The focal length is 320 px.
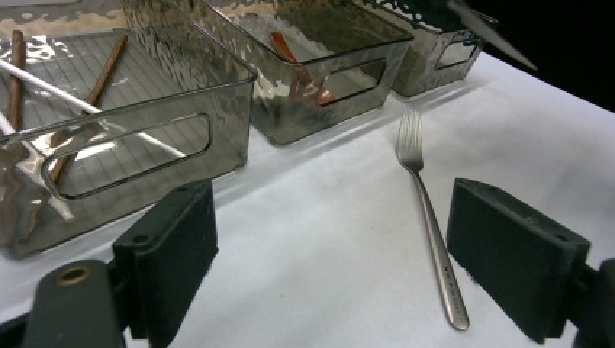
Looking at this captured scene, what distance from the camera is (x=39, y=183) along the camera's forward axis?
0.14 meters

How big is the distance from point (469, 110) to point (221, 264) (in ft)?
1.09

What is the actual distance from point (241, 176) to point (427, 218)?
14.4cm

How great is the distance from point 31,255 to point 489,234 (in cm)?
21.5

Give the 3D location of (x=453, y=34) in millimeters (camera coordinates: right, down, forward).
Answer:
(151, -145, 322)

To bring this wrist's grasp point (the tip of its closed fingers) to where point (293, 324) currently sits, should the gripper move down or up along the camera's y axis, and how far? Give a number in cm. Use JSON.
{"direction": "down", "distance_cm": 7.3}

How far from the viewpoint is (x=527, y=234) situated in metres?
0.07

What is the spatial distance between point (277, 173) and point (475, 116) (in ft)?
0.85

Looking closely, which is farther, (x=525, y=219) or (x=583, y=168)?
(x=583, y=168)

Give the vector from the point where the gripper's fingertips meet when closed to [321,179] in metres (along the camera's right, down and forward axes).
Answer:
(0.002, -0.004, 0.136)

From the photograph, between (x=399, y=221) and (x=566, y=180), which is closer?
(x=399, y=221)

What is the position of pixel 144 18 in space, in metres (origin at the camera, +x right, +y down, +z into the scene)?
(-0.157, -0.150, 0.300)

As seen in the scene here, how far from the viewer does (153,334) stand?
67 millimetres

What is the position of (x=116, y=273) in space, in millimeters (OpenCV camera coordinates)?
(-40, 21, 65)

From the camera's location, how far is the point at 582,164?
33.8 cm

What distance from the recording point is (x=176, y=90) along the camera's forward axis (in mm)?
292

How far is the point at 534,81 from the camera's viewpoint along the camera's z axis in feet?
1.55

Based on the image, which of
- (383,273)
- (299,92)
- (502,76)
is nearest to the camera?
(383,273)

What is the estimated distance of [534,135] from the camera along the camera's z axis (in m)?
0.36

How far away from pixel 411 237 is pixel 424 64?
0.653 feet

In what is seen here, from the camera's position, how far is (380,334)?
0.17 metres

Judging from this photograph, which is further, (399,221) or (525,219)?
(399,221)

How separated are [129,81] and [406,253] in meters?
0.28

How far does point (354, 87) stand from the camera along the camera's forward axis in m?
0.35

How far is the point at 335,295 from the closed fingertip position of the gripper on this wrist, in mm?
96

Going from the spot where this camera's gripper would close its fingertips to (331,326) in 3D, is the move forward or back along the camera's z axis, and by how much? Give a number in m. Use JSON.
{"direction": "forward", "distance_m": 0.058}

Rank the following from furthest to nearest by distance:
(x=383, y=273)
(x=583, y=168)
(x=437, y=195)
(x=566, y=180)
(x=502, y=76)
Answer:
(x=502, y=76), (x=583, y=168), (x=566, y=180), (x=437, y=195), (x=383, y=273)
